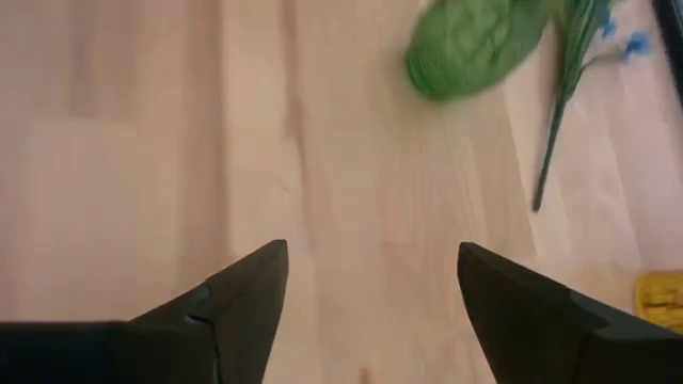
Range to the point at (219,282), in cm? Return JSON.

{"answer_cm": 7.3}

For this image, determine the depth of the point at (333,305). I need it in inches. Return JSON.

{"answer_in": 8.2}

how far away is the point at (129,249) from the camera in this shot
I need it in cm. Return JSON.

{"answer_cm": 17.3}

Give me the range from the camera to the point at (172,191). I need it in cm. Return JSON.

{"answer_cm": 18.6}

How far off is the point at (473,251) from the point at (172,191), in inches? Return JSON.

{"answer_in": 6.2}

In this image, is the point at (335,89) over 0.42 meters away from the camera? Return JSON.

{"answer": false}

